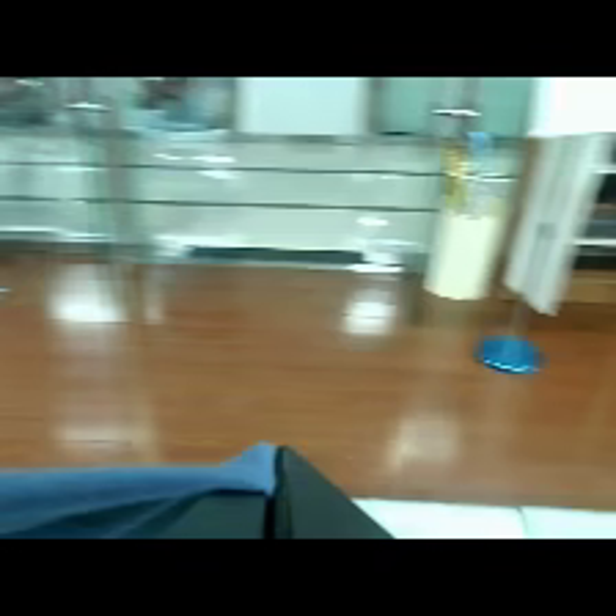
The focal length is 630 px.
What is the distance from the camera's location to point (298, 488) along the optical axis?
0.16 m

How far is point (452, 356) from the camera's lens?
120.5 centimetres

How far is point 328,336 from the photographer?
126.2 centimetres

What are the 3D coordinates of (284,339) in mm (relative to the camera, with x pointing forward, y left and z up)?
(1252, -34, 5)

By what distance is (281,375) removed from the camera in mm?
1150

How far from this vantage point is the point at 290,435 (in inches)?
39.66

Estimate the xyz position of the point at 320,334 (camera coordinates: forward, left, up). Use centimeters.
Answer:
(126.9, -10.7, 1.6)

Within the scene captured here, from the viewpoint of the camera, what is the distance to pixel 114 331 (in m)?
1.27

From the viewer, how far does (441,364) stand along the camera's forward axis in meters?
1.18

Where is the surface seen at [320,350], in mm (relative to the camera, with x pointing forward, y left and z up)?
(1220, -102, -16)

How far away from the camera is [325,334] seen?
1269 millimetres

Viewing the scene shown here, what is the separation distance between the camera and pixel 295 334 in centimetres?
126.8
